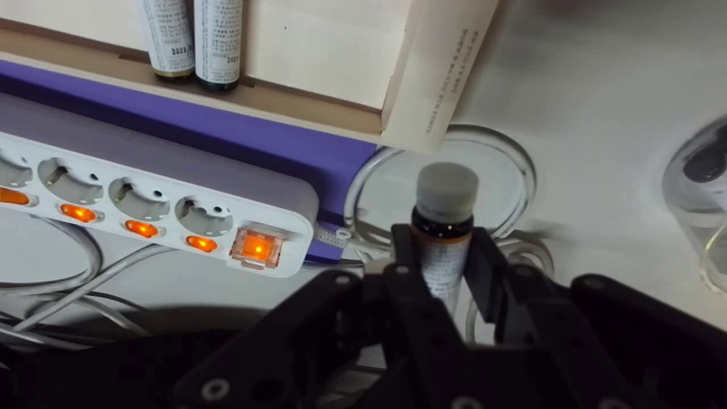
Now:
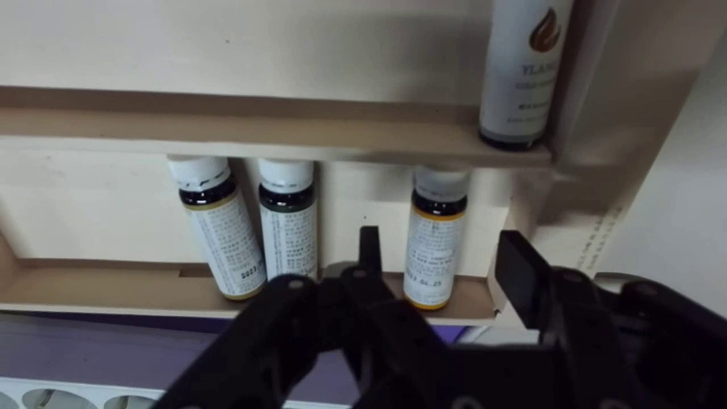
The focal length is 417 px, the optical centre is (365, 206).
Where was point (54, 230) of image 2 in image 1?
out of view
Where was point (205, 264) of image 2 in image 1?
[144, 50]
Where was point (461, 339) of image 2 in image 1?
[358, 173]
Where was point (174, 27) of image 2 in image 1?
out of view
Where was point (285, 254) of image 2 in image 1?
[210, 33]
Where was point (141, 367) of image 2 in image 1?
[76, 138]
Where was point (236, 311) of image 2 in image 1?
[166, 89]
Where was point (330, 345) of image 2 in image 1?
on the gripper
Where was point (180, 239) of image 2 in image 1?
[123, 19]
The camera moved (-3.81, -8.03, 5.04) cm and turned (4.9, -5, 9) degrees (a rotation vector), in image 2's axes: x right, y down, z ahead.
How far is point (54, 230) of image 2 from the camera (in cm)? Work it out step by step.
In image 1: out of view, so can't triangulate
Depth ≈ 20.0 cm
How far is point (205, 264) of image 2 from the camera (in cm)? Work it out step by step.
In image 1: (144, 50)
Lens distortion: small
With the camera's turn undone = (144, 50) rotated by (-4.9, 5, -9) degrees = (176, 126)
Parallax in y = 126 - 264 = -138 px
Pixels from centre = 126 - 206 = -80 px
Depth = (focal length * move down - pixels from centre * move ahead) / parallax = (417 * (-8.03) - (-80) * 5.04) / (-138) = (-3348.51 - (-403.2)) / (-138) = -2945.31 / (-138) = 21.3 cm
